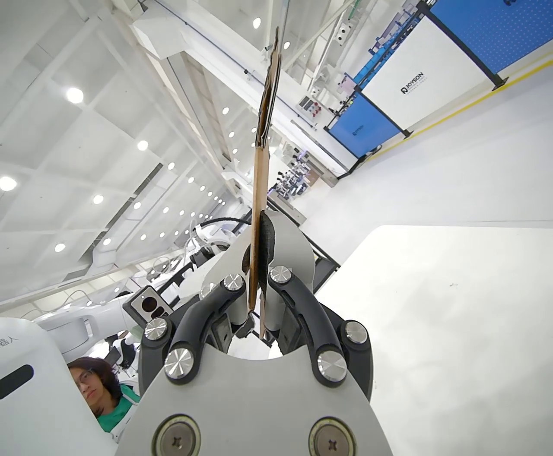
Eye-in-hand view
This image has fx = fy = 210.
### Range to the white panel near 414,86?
Approximately 92.2 in.

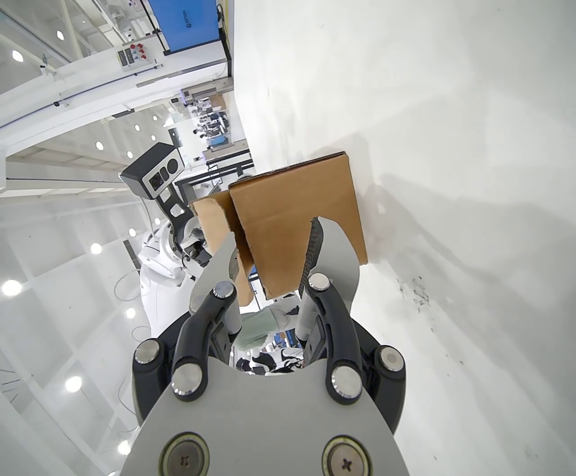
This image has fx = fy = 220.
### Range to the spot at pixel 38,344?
Approximately 122.9 in.

